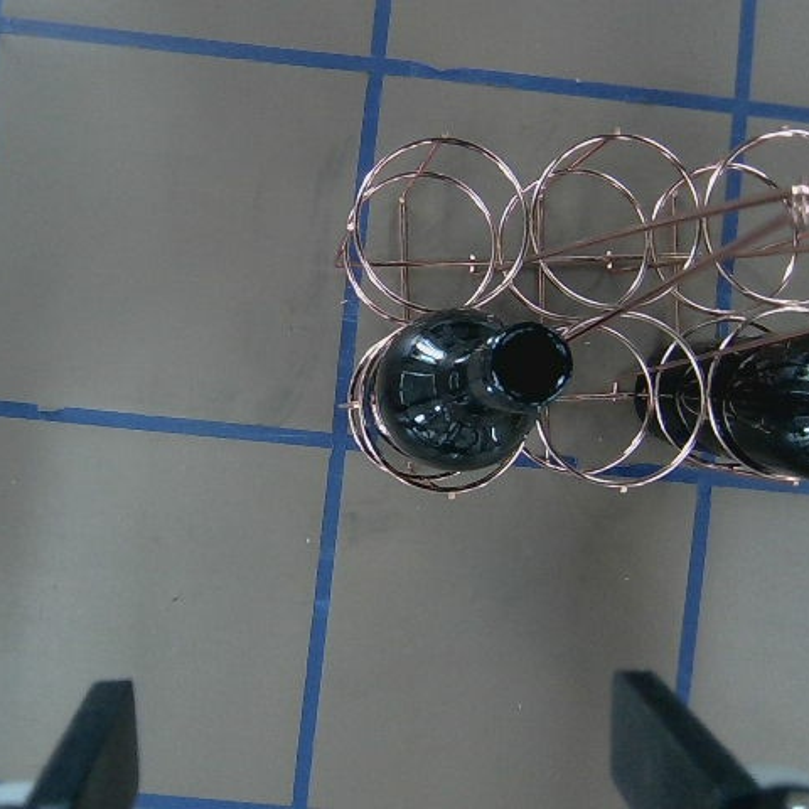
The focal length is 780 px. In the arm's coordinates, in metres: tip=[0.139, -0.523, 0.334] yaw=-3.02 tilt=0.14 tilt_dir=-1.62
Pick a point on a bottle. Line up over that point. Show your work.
Bottle: at (484, 371)
Where the gripper would land: (320, 520)
Offset right in the image ~ 0.044 m
Offset up in the image ~ 0.071 m
Image right, in the arm's axes = (cos(yaw), sin(yaw)) = (cos(-3.02), sin(-3.02)) = (-0.993, -0.121)
Image up, in the arm's axes = (-sin(yaw), cos(yaw)) = (0.121, -0.993)
Move = offset right * image right + offset up * image up = 0.044 * (-0.993, -0.121) + 0.071 * (0.121, -0.993) = (-0.035, -0.076) m
New position = tip + move = (0.139, -0.523) + (-0.035, -0.076) = (0.104, -0.599) m
Distance to move = sqrt((-0.035)**2 + (-0.076)**2) = 0.084 m
Lined up before moving (within 0.02 m)? 0.084 >= 0.02, so no
